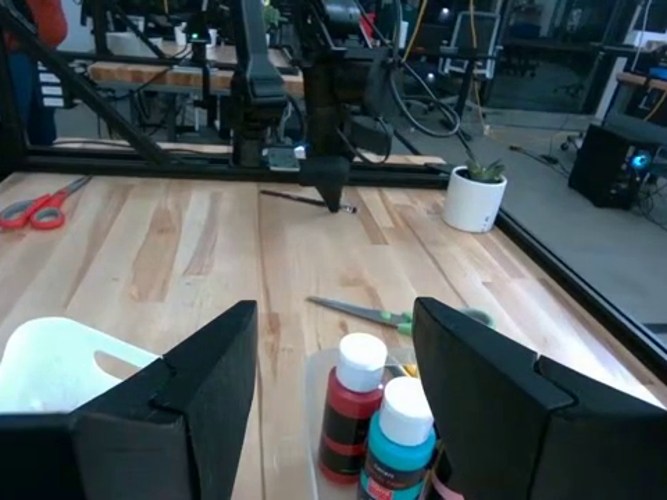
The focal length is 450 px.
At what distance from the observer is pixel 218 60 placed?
1641mm

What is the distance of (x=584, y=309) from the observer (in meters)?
0.511

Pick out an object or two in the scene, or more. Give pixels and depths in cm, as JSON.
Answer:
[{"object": "teal bottle", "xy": [402, 431], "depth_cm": 22.8}, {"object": "red bottle", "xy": [356, 404], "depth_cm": 24.8}]

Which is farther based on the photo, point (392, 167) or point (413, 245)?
point (392, 167)

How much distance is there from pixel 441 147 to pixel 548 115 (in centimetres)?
191.7

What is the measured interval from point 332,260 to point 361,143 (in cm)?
15.1

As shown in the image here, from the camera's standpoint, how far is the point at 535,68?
4842 millimetres

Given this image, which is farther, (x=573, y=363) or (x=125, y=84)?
(x=125, y=84)

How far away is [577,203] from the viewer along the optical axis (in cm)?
333.4

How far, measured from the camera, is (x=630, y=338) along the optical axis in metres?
0.459

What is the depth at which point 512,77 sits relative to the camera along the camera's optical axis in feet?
16.127

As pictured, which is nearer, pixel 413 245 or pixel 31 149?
pixel 413 245

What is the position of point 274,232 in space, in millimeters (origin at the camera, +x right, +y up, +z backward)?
(-77, 23, -583)

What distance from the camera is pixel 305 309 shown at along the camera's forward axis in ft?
1.473

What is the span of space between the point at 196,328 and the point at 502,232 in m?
0.457

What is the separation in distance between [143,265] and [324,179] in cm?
23.7

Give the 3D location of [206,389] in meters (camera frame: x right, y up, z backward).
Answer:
(-0.019, -0.020, -0.065)

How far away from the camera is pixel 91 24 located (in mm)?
1642
